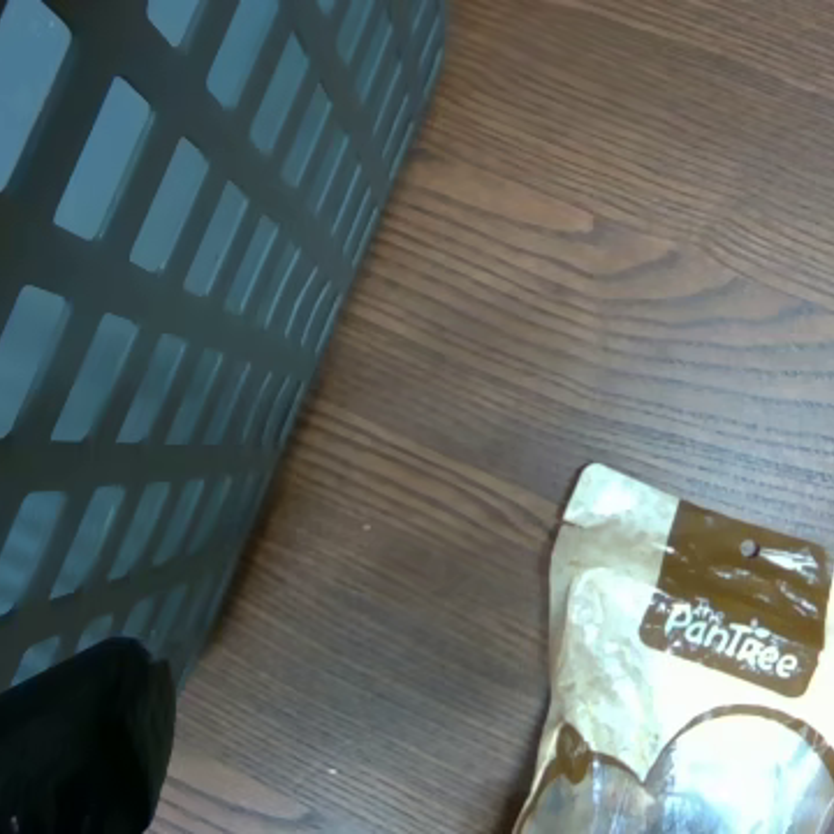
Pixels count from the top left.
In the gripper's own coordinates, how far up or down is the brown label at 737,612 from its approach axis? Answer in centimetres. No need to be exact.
The gripper should go 13 centimetres down.

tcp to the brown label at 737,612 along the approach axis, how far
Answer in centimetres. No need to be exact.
The brown label at 737,612 is 17 centimetres ahead.

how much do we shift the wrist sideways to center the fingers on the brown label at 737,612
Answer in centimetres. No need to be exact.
Just about 9 centimetres right.

